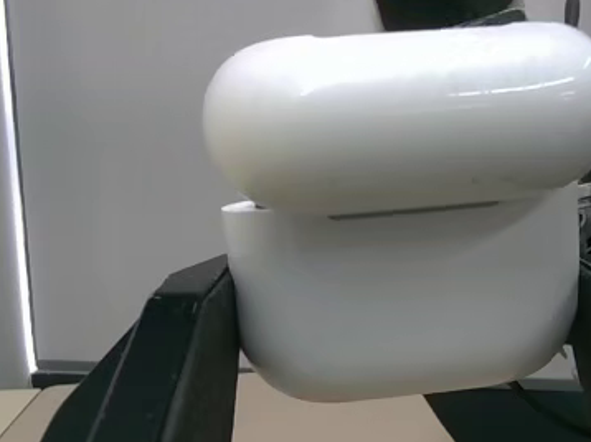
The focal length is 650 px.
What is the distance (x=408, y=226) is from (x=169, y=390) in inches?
1.52

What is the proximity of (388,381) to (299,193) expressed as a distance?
0.032 metres

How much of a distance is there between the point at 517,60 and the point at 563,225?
2.5 centimetres

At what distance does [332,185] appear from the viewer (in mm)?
77

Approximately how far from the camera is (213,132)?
8.0cm

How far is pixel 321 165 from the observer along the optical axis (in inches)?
2.97

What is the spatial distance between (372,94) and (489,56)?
0.049 feet

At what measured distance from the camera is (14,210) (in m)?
1.169

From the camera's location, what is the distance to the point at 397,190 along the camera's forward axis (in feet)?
0.258

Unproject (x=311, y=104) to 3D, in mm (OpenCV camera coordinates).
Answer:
(2, -13, 74)

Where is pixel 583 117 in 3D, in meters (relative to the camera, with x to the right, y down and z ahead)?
(0.034, -0.012, 0.074)

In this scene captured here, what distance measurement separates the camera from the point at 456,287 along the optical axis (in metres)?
0.089

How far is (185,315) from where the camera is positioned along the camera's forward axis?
80 mm

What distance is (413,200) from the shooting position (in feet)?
0.266

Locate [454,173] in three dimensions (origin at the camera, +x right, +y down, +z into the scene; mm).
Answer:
(19, -6, 77)

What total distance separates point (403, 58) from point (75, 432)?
0.053m

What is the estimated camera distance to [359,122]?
0.074 meters

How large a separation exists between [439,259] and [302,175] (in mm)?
25
